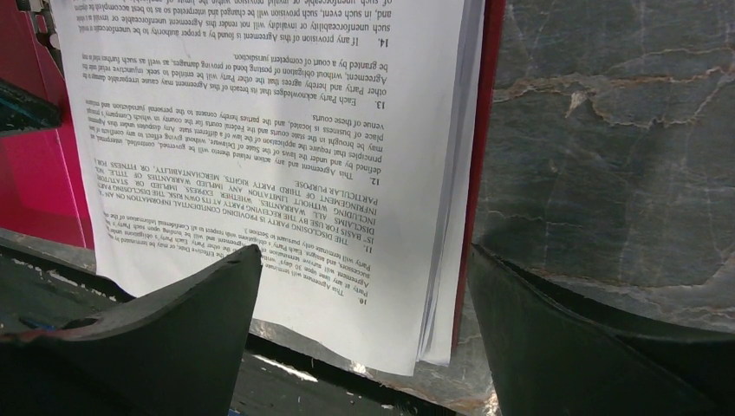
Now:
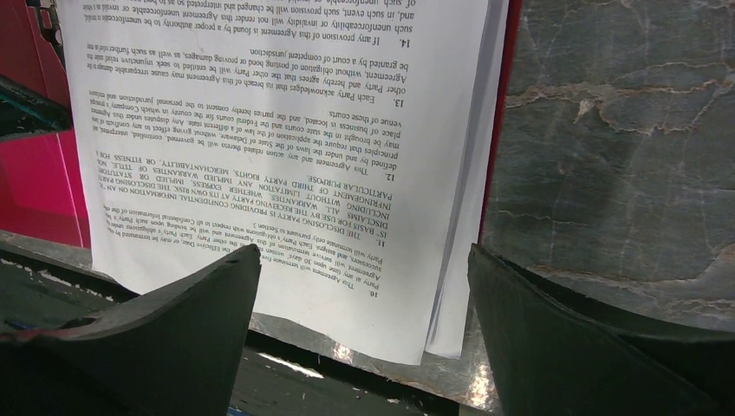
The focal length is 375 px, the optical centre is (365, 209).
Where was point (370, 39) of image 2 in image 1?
[349, 40]
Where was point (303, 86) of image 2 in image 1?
[286, 90]
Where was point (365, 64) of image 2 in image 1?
[345, 66]
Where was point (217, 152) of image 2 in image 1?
[208, 158]
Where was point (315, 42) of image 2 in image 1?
[296, 45]
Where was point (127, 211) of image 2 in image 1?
[125, 217]
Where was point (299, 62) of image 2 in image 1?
[281, 66]
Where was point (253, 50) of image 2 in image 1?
[237, 55]
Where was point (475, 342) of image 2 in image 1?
[468, 349]
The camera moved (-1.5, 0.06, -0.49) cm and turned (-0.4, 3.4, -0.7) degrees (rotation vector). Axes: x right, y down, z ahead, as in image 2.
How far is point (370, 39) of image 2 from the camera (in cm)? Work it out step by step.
Same point in image 1: (349, 40)
Lens distortion: small
Corrected for the turn = (349, 40) rotated by (0.4, -3.4, 0.7) degrees = (329, 36)
Parallax in x = 329 − 370 = -41 px
Pixels from centre = 329 − 365 = -36 px
Depth = (focal length × move right − pixels from centre × move ahead) ÷ parallax = (375 × (-1.5) − (-36) × (-0.49)) ÷ (-41) = (-562.5 − 17.64) ÷ (-41) = -580.14 ÷ (-41) = 14.1 cm
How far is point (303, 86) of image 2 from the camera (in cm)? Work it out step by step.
Same point in image 1: (286, 90)
Lens distortion: small
Corrected for the turn = (286, 90) rotated by (0.4, -3.4, 0.7) degrees = (264, 84)
Parallax in x = 264 − 303 = -39 px
Pixels from centre = 264 − 365 = -101 px
Depth = (focal length × move right − pixels from centre × move ahead) ÷ parallax = (375 × (-1.5) − (-101) × (-0.49)) ÷ (-39) = (-562.5 − 49.49) ÷ (-39) = -611.99 ÷ (-39) = 15.7 cm
